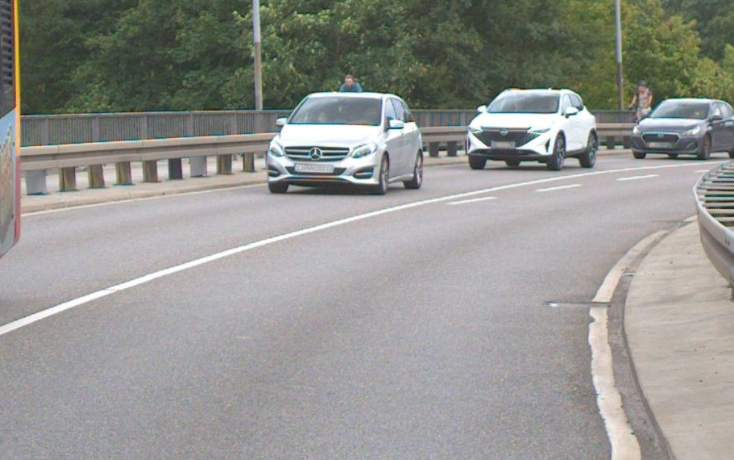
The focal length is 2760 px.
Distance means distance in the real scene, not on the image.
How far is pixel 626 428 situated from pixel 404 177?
2917 centimetres

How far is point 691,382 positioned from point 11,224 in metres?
6.04

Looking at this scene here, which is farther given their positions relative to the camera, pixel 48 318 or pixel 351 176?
pixel 351 176

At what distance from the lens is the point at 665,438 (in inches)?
491

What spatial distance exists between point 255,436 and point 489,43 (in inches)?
2655

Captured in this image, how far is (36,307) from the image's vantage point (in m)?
19.5

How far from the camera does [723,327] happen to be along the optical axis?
17.5 m

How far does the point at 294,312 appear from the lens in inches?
776

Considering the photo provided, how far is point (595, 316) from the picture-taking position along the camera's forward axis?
19.5m

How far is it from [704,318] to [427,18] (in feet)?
203

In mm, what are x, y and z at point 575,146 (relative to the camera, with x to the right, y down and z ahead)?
(4110, -1629, 54609)

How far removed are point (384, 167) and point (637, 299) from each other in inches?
793

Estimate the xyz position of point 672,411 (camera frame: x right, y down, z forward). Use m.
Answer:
(1.46, 0.86, 13.30)

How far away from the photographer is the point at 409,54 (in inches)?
3105

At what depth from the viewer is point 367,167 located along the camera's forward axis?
136ft

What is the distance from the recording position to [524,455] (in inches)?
474

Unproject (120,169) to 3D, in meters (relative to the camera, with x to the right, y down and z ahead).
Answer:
(-3.57, -0.86, 39.84)

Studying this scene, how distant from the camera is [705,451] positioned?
1173 centimetres

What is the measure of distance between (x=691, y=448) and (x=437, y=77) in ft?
215
